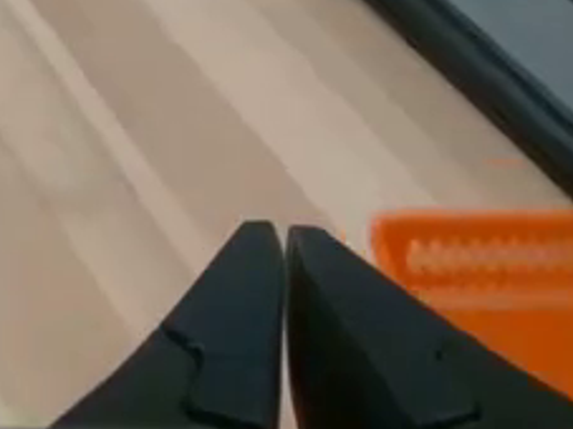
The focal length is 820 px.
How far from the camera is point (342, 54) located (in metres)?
0.39

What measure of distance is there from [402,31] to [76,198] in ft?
0.60

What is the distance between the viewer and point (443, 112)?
0.38m

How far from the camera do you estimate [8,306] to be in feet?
0.94

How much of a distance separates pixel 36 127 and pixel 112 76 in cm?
4.3

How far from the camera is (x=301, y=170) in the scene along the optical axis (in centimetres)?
34.6

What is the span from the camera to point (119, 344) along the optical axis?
0.29 metres

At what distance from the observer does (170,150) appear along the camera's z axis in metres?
0.34

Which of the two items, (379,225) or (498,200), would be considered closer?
(379,225)

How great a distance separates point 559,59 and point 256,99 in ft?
4.62

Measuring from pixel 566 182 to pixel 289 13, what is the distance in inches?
5.86

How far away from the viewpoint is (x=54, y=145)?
32.8 centimetres

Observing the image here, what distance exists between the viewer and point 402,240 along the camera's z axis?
0.27 metres

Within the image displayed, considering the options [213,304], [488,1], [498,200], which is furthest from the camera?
[488,1]

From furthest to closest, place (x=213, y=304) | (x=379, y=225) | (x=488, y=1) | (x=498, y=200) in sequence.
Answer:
(x=488, y=1) > (x=498, y=200) > (x=379, y=225) > (x=213, y=304)

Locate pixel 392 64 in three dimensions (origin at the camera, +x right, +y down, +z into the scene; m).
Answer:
(0.049, -0.072, 0.391)

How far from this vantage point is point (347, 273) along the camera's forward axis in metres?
0.09

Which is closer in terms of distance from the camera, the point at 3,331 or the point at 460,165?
the point at 3,331

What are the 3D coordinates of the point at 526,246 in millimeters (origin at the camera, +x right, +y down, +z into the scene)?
(79, 10, 285)

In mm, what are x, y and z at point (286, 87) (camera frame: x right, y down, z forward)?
(-1, -58, 371)

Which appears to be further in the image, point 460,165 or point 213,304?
point 460,165

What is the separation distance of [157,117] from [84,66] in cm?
4.2

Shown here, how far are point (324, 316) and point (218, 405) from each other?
0.072 ft
